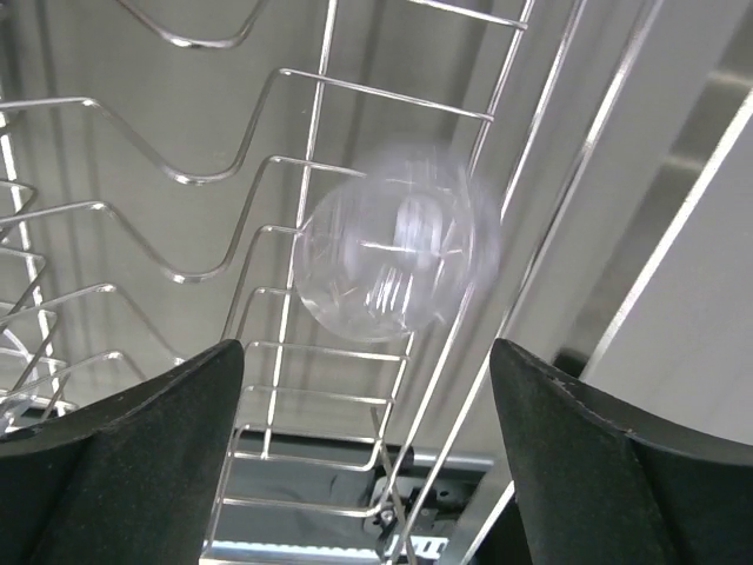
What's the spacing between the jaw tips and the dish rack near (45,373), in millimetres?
203

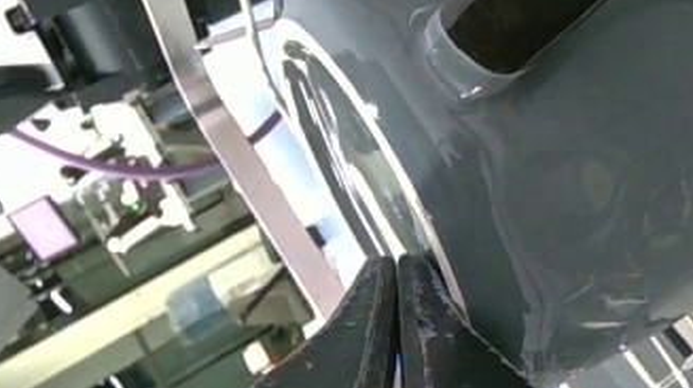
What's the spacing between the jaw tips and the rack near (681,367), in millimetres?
193

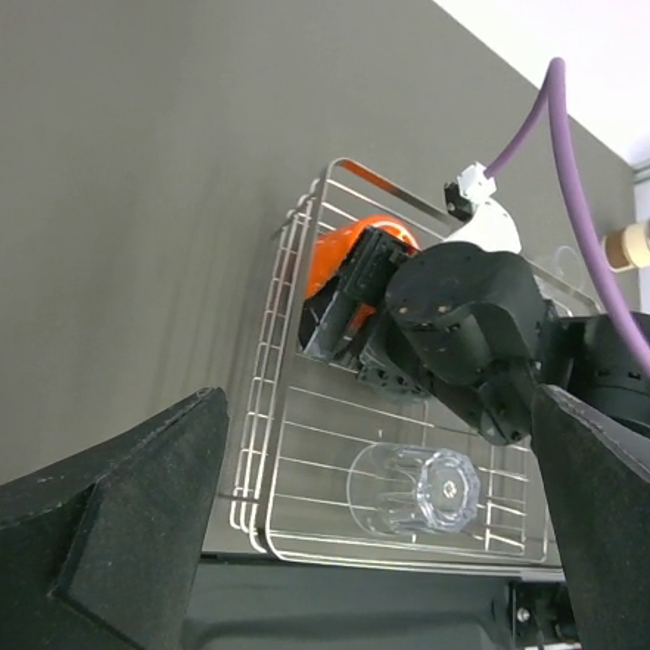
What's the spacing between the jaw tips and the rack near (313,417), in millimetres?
384

